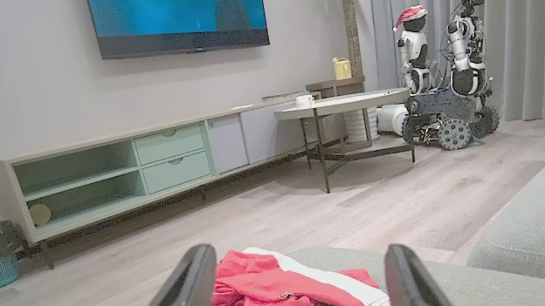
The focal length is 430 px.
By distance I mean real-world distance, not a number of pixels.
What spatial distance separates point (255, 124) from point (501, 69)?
2.159 metres

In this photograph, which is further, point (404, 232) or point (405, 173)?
point (405, 173)

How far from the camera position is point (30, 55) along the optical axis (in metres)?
2.181

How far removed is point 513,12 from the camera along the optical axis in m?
3.376

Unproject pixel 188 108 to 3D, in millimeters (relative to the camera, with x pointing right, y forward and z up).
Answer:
(-517, 2777, 264)

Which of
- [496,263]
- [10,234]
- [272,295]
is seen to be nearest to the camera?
[272,295]

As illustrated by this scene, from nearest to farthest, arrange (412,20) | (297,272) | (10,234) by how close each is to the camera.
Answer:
(297,272)
(10,234)
(412,20)

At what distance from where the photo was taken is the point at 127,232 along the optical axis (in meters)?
2.251

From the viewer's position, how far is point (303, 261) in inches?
23.62

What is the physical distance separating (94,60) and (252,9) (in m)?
1.146

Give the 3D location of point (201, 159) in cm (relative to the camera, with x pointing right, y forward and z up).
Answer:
(-38.9, 242.7, -4.1)

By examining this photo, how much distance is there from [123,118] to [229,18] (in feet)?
3.170

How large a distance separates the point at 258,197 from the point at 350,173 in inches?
23.84

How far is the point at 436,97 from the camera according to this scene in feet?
9.944

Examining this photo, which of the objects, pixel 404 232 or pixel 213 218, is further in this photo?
pixel 213 218

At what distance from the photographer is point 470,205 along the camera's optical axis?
173.0 centimetres

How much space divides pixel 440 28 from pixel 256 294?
150.43 inches

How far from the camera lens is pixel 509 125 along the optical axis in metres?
3.254

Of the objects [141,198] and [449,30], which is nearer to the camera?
[141,198]

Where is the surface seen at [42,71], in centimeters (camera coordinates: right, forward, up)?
(-111.0, 222.0, 38.7)

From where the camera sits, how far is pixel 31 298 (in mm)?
1593

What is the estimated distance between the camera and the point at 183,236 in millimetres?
1998

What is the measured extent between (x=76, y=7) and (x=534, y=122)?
3.141 metres
